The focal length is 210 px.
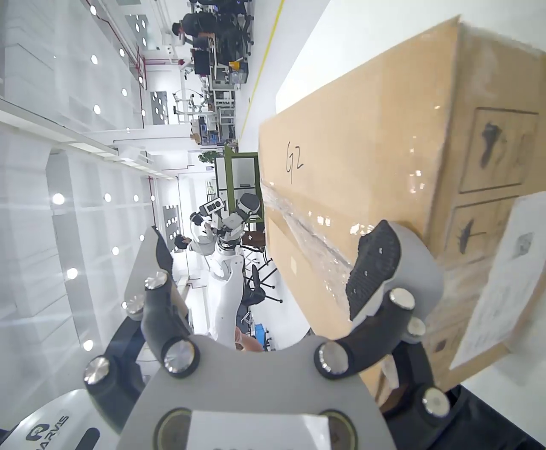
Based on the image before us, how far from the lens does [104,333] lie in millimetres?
4926

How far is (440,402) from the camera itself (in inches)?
2.14

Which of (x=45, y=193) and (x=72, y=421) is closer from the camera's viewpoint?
(x=72, y=421)

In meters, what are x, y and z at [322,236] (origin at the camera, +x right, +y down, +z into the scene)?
(0.045, 0.015, 0.167)

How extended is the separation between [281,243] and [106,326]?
681.3 centimetres

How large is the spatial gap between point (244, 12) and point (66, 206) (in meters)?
5.321

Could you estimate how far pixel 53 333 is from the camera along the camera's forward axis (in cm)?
394.5

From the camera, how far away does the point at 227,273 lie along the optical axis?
602 mm

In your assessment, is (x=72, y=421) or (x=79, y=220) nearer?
(x=72, y=421)

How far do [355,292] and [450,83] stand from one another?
0.088 metres

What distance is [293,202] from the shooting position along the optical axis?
221mm

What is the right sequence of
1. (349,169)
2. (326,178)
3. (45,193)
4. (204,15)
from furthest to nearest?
(45,193)
(204,15)
(326,178)
(349,169)

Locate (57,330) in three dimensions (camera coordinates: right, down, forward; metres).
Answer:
(-4.549, 2.426, 4.034)

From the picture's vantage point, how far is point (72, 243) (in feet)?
14.465

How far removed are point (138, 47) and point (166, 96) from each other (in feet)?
4.942

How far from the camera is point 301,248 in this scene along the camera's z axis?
0.727 feet

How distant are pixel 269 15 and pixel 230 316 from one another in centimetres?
349.6

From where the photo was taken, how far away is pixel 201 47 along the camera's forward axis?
3777mm

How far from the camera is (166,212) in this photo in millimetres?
6747

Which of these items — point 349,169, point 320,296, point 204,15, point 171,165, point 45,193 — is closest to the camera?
point 349,169

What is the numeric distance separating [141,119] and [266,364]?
7502mm

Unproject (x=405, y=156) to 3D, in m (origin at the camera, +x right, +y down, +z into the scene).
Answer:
(0.057, -0.026, 0.081)

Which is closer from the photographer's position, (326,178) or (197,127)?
(326,178)
